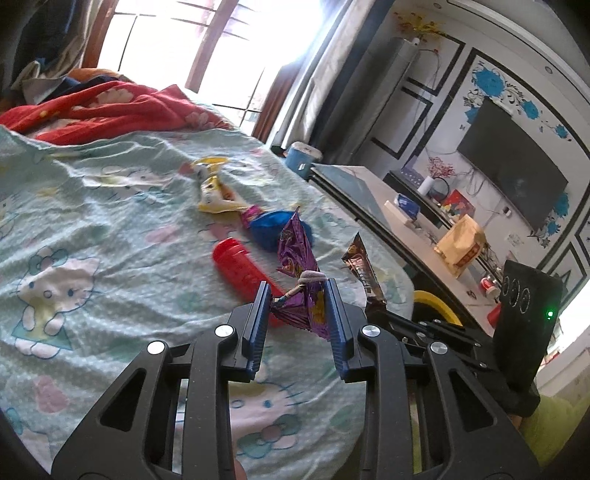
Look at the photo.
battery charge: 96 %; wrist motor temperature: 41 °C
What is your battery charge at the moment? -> My battery charge is 96 %.
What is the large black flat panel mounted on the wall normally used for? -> It is a television, used for watching shows and videos.
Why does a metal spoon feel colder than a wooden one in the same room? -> Metal conducts heat away from your hand faster than wood does.
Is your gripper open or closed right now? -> Partly open
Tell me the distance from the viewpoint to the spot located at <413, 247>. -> Roughly 86.2 cm from the viewpoint.
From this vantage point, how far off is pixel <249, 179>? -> The camera is 37.5 cm from pixel <249, 179>.
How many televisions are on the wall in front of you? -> Just one
